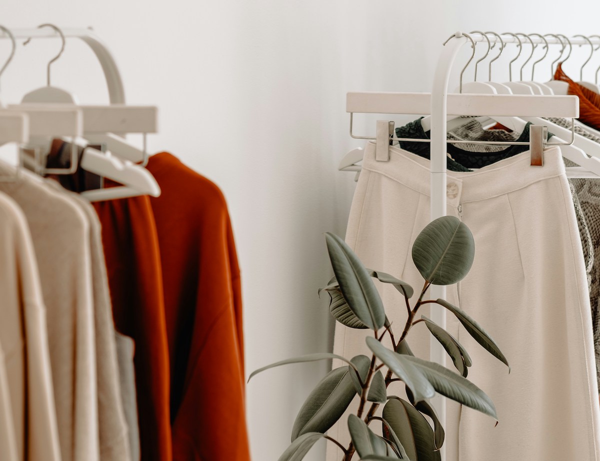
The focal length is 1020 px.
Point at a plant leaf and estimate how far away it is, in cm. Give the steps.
Position in the image: (300, 361)
Opposite edges: (250, 374), (345, 357)
Apparent span = √((345 − 250)² + (374 − 357)²) = 97 px
Physical span ≈ 14.5 cm
Distance = focal length × physical span ÷ apparent span = 1020 × 14.5 ÷ 97 = 152.5 cm
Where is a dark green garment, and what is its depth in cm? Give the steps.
Position in the image: (455, 150)
Opposite edges: (399, 142), (549, 136)
Apparent span = √((549 − 399)² + (142 − 136)²) = 150 px
Physical span ≈ 27.9 cm
Distance = focal length × physical span ÷ apparent span = 1020 × 27.9 ÷ 150 = 189.7 cm
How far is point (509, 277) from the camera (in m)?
1.79
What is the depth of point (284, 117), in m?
1.97
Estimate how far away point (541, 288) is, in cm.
174.8
